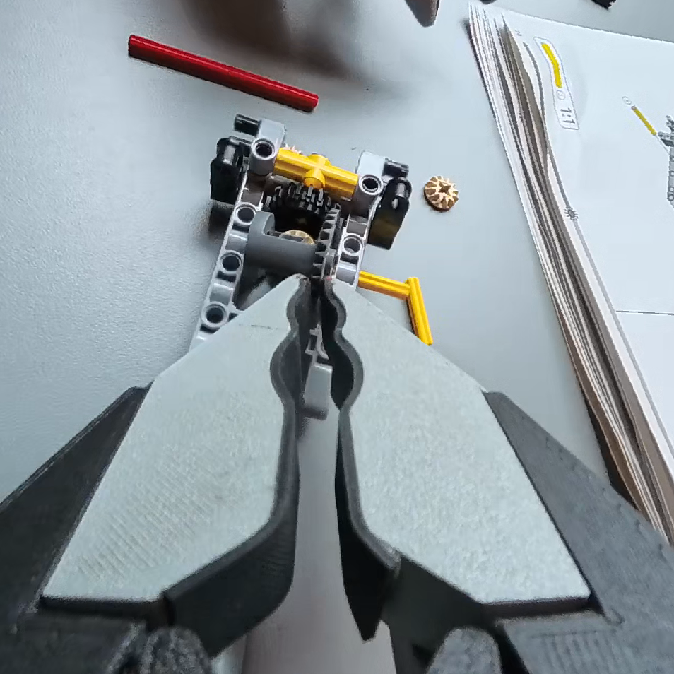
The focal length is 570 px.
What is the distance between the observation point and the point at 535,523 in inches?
2.93

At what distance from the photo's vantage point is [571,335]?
203mm

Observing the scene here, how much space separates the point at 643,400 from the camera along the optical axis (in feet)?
0.608

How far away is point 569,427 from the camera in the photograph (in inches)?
7.61

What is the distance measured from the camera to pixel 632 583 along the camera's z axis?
0.067m

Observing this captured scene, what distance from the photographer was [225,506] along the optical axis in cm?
7.5

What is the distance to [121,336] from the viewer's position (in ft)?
0.495

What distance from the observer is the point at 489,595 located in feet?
0.214
